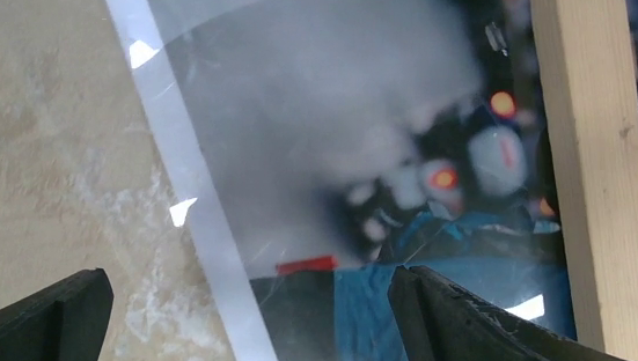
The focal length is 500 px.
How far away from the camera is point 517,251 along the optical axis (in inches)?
7.62

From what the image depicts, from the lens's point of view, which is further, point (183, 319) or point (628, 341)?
point (183, 319)

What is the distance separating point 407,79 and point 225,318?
118 mm

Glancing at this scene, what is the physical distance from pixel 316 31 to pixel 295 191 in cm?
6.0

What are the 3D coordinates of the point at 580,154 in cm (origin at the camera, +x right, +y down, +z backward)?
(8.3, -0.8, -16.6)

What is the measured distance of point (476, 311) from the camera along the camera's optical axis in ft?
0.345

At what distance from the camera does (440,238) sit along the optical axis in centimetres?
19.4

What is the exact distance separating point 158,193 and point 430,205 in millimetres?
108

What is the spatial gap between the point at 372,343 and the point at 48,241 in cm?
14.3

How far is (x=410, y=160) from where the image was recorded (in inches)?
7.52

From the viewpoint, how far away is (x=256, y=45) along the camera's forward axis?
0.615ft

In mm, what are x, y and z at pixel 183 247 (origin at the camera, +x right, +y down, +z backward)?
(-56, 28, -201)

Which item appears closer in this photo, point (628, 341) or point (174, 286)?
point (628, 341)

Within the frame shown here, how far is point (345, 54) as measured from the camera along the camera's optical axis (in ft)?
0.614

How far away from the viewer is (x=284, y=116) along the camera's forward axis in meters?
0.190

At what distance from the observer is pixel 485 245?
194mm

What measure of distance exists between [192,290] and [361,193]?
81mm

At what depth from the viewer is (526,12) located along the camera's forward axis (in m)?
0.184

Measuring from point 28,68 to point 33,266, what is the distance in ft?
0.275

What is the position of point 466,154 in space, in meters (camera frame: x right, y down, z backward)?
(0.054, -0.010, -0.190)
